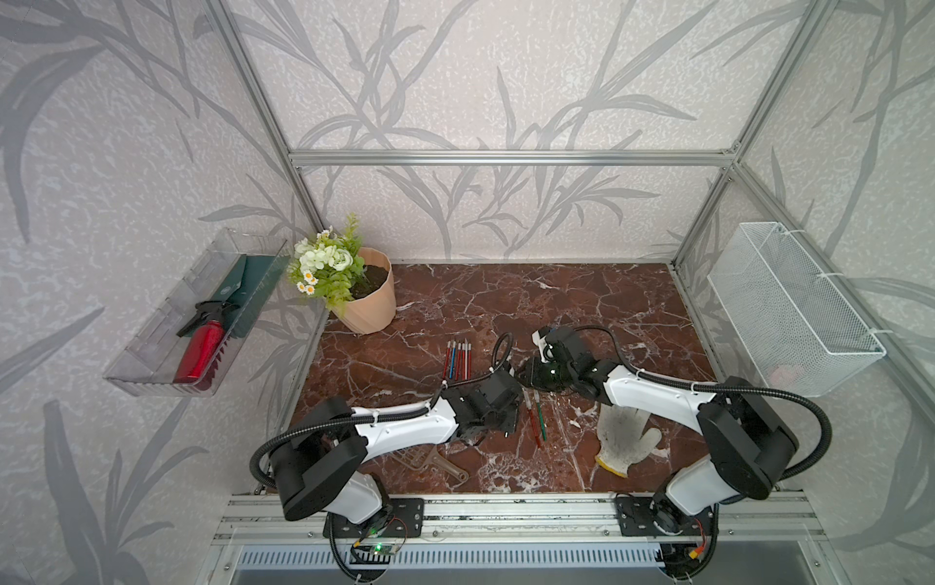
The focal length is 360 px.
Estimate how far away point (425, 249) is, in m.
1.240
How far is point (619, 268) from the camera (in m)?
1.218
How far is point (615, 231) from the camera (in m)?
1.189
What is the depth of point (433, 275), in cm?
119.8
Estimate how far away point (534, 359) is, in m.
0.787
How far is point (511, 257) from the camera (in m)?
1.264
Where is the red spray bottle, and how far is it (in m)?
(198, 356), 0.584 m
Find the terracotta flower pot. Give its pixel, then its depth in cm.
(373, 306), 91.5 cm
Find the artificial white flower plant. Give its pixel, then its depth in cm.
(327, 261), 80.3 cm
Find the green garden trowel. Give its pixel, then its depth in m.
(250, 279), 0.754 m
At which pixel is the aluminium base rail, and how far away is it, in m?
(237, 519), 0.763 m
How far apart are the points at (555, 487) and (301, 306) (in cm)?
85.4
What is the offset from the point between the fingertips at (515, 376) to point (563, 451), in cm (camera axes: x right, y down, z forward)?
10.9, 16.9, -3.3
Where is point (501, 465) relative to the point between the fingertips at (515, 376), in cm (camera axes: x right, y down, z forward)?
-3.7, 19.4, -5.3
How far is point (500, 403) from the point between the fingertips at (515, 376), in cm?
21.1
